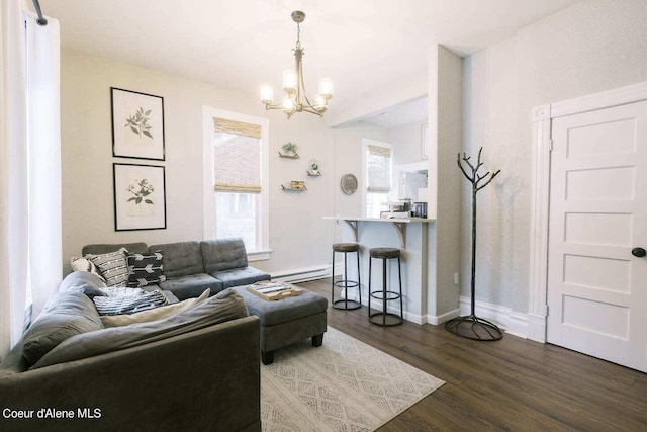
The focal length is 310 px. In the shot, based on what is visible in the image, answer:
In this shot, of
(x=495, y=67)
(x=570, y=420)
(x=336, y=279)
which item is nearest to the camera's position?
(x=570, y=420)

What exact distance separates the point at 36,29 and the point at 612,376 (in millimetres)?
4936

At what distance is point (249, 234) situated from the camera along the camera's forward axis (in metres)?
4.83

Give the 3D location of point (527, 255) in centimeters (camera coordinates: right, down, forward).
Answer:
(203, 39, 305)

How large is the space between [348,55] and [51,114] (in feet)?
9.40

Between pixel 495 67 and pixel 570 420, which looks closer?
pixel 570 420

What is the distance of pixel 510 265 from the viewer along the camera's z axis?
10.6 ft

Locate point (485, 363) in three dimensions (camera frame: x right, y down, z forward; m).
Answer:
(1.34, 1.22, 2.53)

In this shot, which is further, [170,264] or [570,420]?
[170,264]

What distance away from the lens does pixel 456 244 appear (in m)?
3.59

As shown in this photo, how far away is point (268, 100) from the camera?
280 cm

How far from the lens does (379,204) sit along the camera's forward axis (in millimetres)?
6656

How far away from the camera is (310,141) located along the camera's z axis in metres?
5.44

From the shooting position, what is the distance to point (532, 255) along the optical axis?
118 inches

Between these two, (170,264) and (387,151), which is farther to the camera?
(387,151)

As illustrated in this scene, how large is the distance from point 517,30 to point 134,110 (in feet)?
14.4

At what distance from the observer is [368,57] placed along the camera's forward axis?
3.59m

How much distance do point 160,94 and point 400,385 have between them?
4270 millimetres

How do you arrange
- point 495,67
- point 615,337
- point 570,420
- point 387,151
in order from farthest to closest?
point 387,151, point 495,67, point 615,337, point 570,420

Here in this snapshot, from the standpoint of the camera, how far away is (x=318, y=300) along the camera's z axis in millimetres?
2834

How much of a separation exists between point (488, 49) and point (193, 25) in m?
3.10

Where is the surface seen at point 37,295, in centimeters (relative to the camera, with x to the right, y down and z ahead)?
(-209, 58, 224)

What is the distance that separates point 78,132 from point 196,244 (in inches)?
71.5
